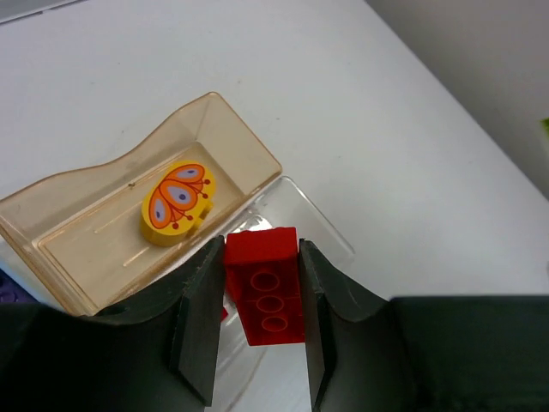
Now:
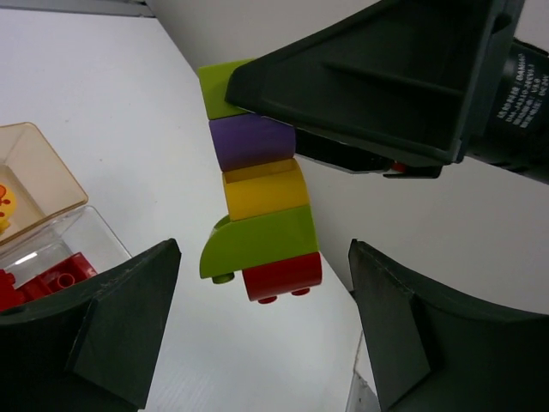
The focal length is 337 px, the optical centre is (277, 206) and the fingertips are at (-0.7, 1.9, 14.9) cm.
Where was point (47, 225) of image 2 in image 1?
[249, 204]
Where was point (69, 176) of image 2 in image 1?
[259, 145]
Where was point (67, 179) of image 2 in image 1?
[258, 149]
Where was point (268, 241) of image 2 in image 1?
out of view
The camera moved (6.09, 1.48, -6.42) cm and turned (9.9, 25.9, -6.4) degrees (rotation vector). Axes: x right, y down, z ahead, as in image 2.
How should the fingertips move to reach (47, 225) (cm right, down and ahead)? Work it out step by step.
Same point in image 1: (249, 204)
Lens distortion: small
Without the rotation = (249, 204) rotated by (-9.9, -25.9, 6.4) degrees = (72, 255)
Parallax in y = 255 - 225 = 30 px
Pixels from centre = 255 - 206 = 49 px
Depth = (focal length * move down - pixels from centre * move ahead) / parallax = (337 * 1.48 - 49 * (-6.42)) / 30 = (498.76 - (-314.58)) / 30 = 813.34 / 30 = 27.1 cm
Right of the camera ≈ -18.7 cm
Down from the camera ≈ 1.5 cm
Offset = (right, down, depth) - fingertips = (-18.7, 1.5, 27.1) - (-0.7, 1.9, 14.9) = (-18.0, -0.4, 12.2) cm
Between the fingers? no
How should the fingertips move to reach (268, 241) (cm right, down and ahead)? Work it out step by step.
Same point in image 1: out of view, so can't triangulate
Depth ≈ 13.2 cm
Right of the camera = (x - centre x) * depth / focal length = (268 - 277) * 13.2 / 337 = -0.4 cm
Down from the camera = (y - centre y) * depth / focal length = (241 - 206) * 13.2 / 337 = 1.4 cm
Offset = (right, down, depth) - fingertips = (-0.4, 1.4, 13.2) - (-0.7, 1.9, 14.9) = (0.3, -0.5, -1.7) cm
Between the fingers? maybe
